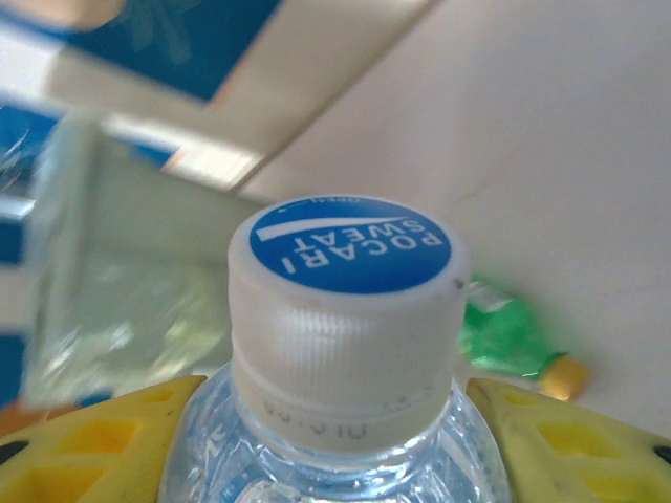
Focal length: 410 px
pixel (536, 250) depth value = 328 millimetres
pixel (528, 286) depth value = 327 millimetres
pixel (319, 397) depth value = 69 millimetres
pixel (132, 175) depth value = 368 millimetres
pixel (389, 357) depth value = 67 millimetres
